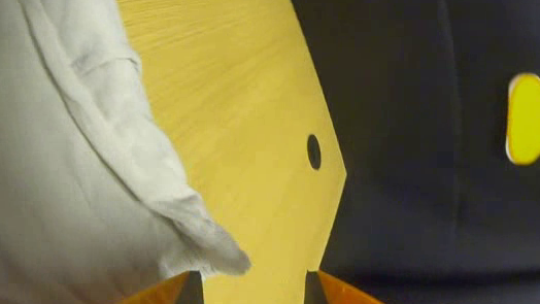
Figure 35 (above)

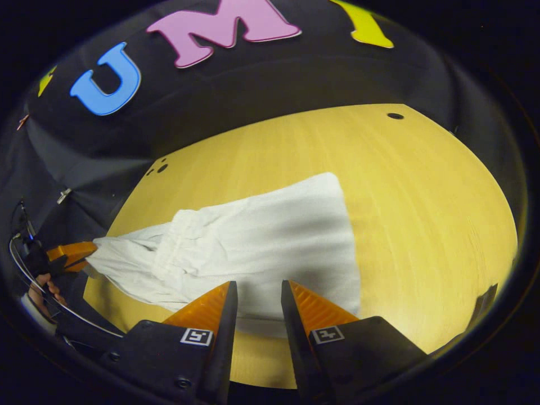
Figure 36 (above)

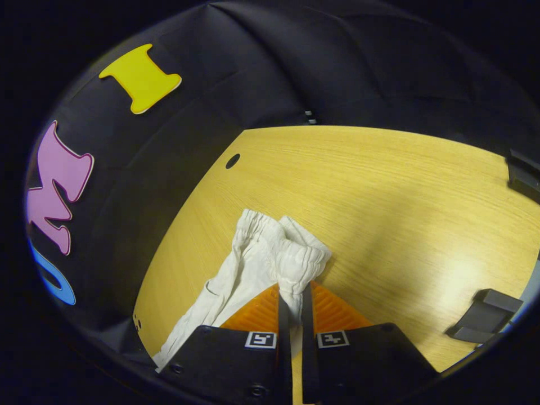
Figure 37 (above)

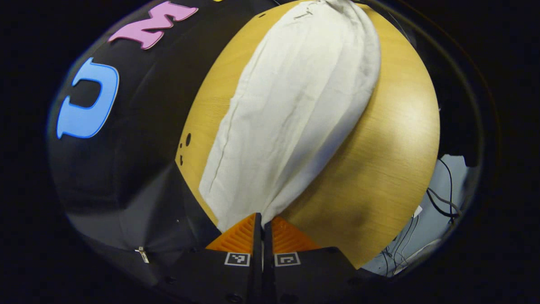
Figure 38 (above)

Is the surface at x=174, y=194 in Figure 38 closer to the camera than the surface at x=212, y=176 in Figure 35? no
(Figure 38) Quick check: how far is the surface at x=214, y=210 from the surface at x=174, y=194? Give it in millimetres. 406 millimeters
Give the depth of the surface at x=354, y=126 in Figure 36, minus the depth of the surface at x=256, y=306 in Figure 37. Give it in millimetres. 307 millimeters
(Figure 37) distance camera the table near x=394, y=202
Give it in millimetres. 161 millimeters
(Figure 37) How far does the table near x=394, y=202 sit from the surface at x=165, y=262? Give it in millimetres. 572 millimeters
